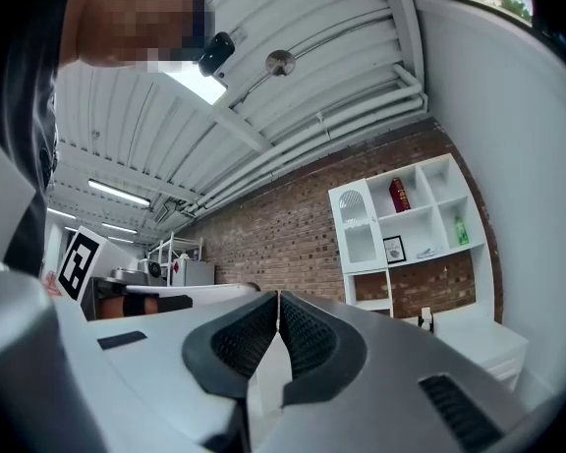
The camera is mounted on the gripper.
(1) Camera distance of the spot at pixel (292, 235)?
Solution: approximately 1.68m
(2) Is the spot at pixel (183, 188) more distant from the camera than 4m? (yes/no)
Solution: no
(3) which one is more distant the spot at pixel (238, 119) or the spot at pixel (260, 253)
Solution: the spot at pixel (260, 253)
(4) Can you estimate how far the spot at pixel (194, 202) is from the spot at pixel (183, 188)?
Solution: approximately 0.38m
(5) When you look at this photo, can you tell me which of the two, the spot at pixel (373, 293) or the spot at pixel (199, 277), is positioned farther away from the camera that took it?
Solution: the spot at pixel (199, 277)
